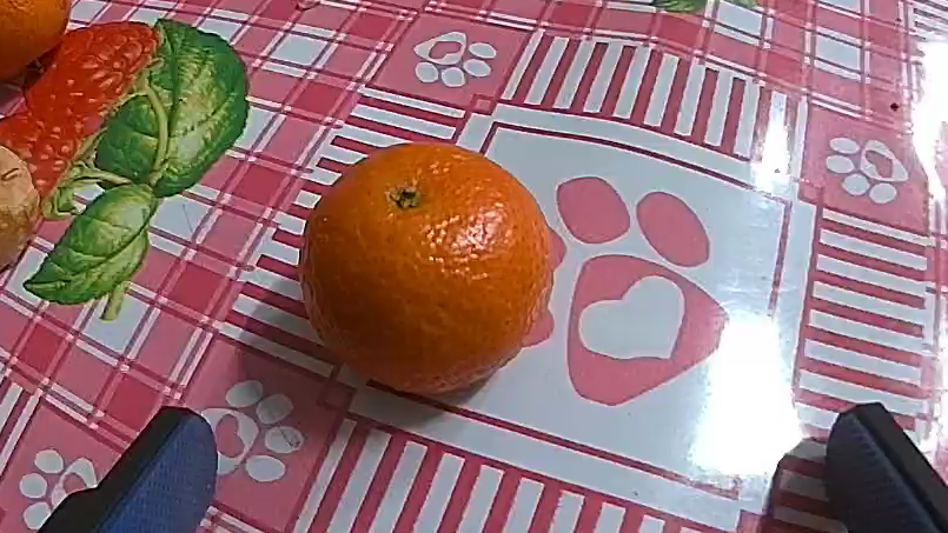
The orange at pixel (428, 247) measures 3.6cm across.
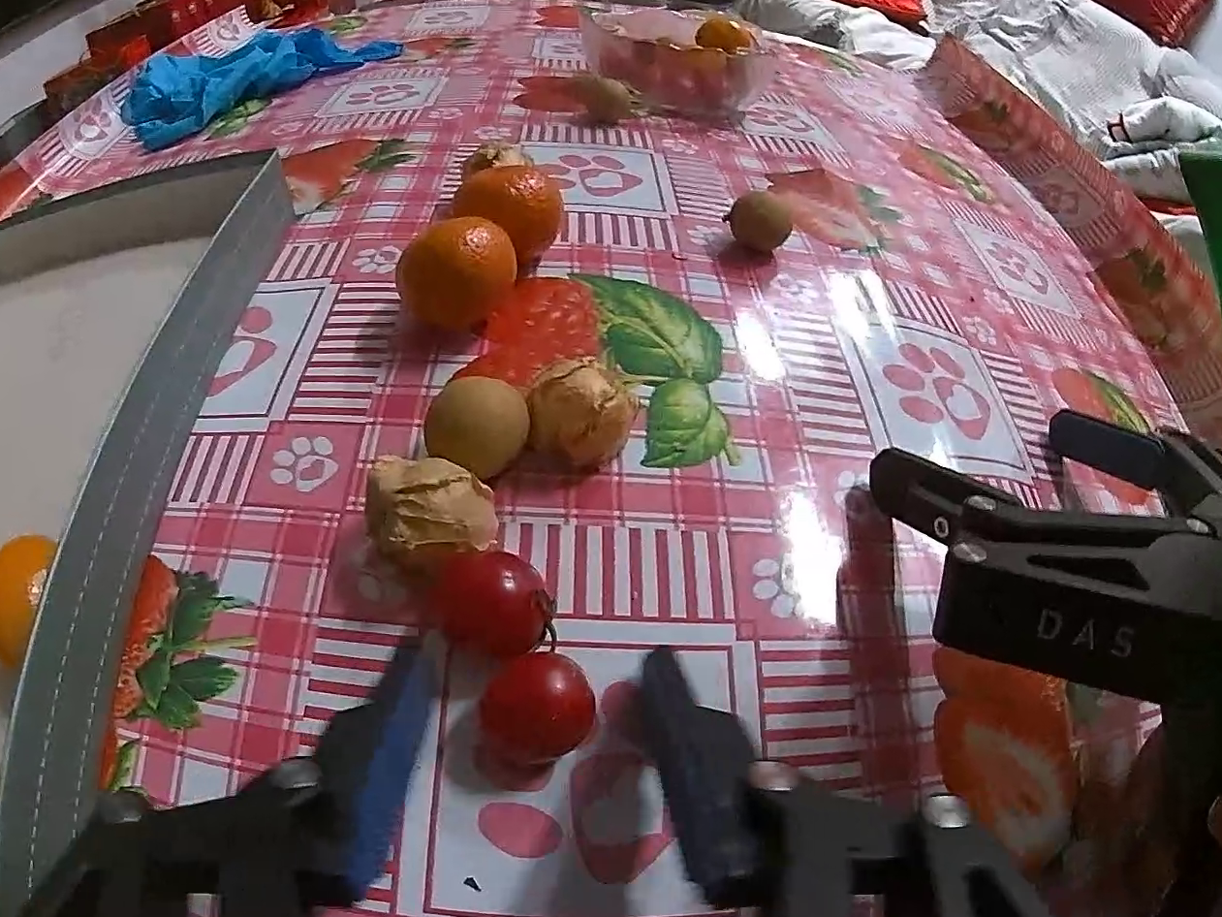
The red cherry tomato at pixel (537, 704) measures 2.3cm across.
